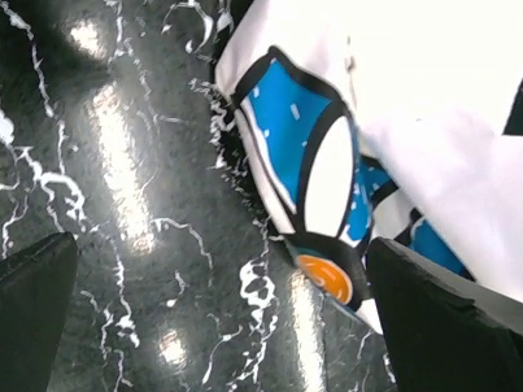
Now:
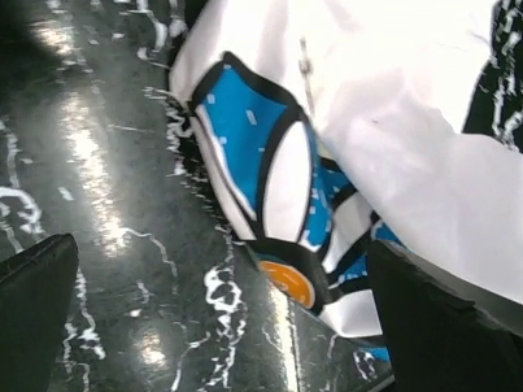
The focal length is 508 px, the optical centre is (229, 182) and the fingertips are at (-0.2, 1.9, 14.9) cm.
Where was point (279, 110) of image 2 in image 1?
[323, 105]
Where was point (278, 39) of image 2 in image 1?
[324, 35]
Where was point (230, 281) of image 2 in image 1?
[264, 275]
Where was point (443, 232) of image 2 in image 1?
[486, 232]
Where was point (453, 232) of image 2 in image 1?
[497, 233]
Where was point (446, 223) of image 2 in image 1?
[490, 223]
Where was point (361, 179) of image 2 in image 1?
[403, 177]
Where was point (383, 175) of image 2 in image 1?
[426, 174]
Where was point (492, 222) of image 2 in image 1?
out of view
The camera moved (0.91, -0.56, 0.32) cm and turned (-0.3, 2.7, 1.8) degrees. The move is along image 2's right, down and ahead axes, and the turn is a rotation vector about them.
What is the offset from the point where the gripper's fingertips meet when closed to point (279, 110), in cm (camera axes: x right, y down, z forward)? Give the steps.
Match in image 1: (323, 105)
Lens distortion: small
Corrected for the turn = (323, 105) rotated by (0.3, -2.7, -1.8) degrees = (296, 100)
Shift in x = 296 - 279 = 17 px
Pixels from centre = 296 - 229 = 67 px
Depth = (focal length * move right - pixels from centre * move ahead) / shift = (508 * 0.91 - 67 * 0.32) / 17 = (462.28 - 21.44) / 17 = 440.84 / 17 = 25.9 cm
Right of the camera = (x - centre x) * depth / focal length = (279 - 229) * 25.9 / 508 = 2.5 cm
Down from the camera = (y - centre y) * depth / focal length = (110 - 182) * 25.9 / 508 = -3.7 cm
From the fingertips = (right, down, depth) - fingertips = (2.5, -3.7, 25.9) - (-0.2, 1.9, 14.9) = (2.7, -5.6, 11.0) cm
Between the fingers? no
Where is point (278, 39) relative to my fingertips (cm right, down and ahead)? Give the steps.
Match in image 1: (324, 35)
Lens distortion: small
Corrected for the turn = (324, 35) rotated by (0.3, -2.7, -1.8) degrees = (295, 31)
Shift in x = 295 - 278 = 17 px
Pixels from centre = 295 - 229 = 66 px
Depth = (focal length * move right - pixels from centre * move ahead) / shift = (508 * 0.91 - 66 * 0.32) / 17 = (462.28 - 21.12) / 17 = 441.16 / 17 = 26.0 cm
Right of the camera = (x - centre x) * depth / focal length = (278 - 229) * 26.0 / 508 = 2.5 cm
Down from the camera = (y - centre y) * depth / focal length = (39 - 182) * 26.0 / 508 = -7.3 cm
From the fingertips = (right, down, depth) - fingertips = (2.5, -7.3, 26.0) - (-0.2, 1.9, 14.9) = (2.7, -9.2, 11.1) cm
Between the fingers? no
